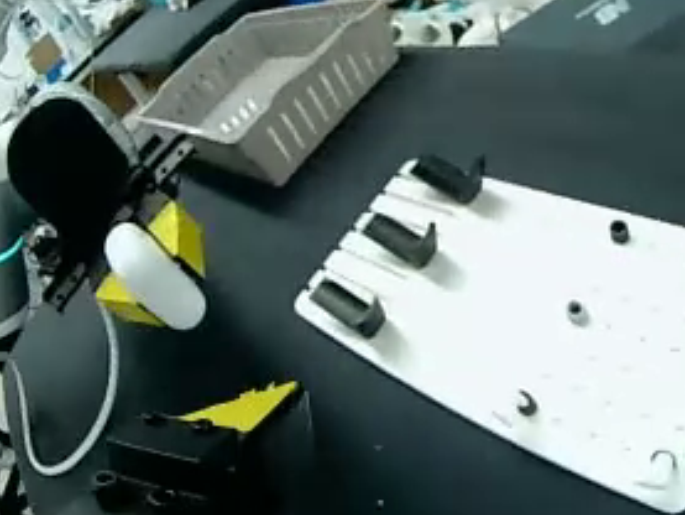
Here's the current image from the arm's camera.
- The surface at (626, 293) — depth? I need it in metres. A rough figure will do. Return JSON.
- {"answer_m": 0.26}
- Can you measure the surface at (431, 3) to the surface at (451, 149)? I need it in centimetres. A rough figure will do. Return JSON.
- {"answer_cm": 93}
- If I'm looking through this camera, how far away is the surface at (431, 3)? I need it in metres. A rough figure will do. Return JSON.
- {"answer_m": 1.18}
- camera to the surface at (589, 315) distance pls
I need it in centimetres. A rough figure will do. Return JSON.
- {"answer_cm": 27}
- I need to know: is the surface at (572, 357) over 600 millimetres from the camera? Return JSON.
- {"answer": false}
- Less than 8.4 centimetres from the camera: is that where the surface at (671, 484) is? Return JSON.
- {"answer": false}
